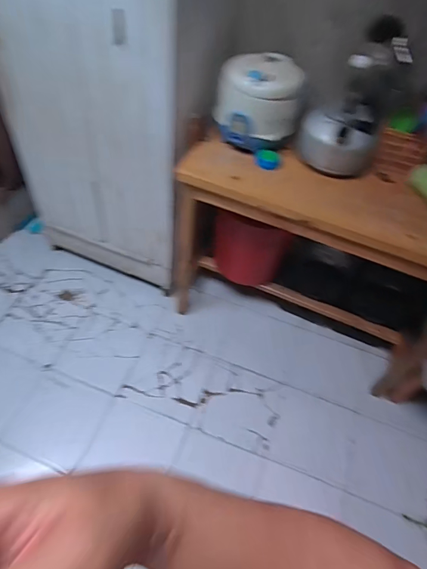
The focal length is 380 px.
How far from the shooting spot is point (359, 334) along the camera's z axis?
5.493ft

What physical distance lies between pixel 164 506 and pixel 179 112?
115.2cm

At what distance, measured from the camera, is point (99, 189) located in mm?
1462

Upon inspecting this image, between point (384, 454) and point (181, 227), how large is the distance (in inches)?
45.68

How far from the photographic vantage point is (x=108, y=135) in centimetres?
122.5

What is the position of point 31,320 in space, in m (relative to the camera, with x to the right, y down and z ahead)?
(-0.790, 0.157, 1.662)

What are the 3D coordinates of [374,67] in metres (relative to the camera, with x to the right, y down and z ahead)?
(0.498, -0.669, 1.178)

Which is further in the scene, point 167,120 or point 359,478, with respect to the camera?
point 359,478

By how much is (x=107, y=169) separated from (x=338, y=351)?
123.5 centimetres

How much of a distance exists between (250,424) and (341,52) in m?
1.34

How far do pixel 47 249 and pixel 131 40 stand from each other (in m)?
1.23

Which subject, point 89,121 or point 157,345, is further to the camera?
point 157,345

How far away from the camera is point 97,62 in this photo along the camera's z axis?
1054 mm

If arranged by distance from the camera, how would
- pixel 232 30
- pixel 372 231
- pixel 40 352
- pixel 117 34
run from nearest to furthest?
1. pixel 117 34
2. pixel 372 231
3. pixel 232 30
4. pixel 40 352

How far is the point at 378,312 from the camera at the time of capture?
158.0cm

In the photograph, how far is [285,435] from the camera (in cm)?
149.5

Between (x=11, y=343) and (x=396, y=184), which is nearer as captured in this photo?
(x=396, y=184)

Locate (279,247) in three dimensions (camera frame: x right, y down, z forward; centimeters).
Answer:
(27.8, -15.6, 159.5)

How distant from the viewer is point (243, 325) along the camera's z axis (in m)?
1.73

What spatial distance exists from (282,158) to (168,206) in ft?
1.55

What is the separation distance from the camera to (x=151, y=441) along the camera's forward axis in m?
1.43

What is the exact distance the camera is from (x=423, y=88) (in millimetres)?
1163

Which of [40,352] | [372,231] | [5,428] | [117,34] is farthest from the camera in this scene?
[40,352]
